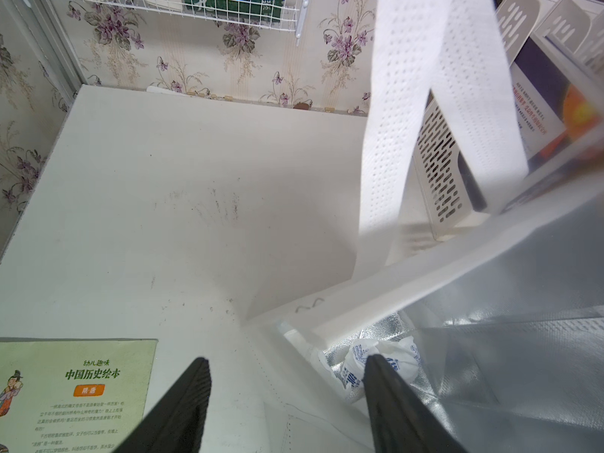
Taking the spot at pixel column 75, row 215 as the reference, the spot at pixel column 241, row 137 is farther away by 136mm.
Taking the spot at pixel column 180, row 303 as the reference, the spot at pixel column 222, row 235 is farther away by 57mm.
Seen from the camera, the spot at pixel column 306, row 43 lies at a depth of 500mm.
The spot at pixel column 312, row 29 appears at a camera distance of 481mm.
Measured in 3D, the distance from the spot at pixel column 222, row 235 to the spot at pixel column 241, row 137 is 203mm.
